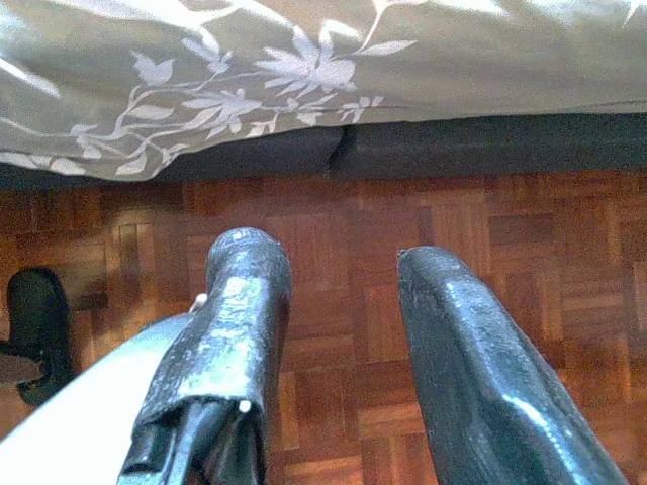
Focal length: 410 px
How much greater is the camera distance to pixel <382, 438> than to pixel <265, 110>? (Unit: inches)
13.7 inches
What distance is pixel <332, 409> from the camera at? (Unit: inches)
28.2 inches
Pixel <298, 415> — depth? (Unit: inches)
27.9 inches
Give an estimate of the distance between pixel <455, 269> and pixel <332, 409>. (Unit: inches)
27.7 inches
Give me the range from the camera to pixel <455, 269>. (Unit: inches)
3.2 inches
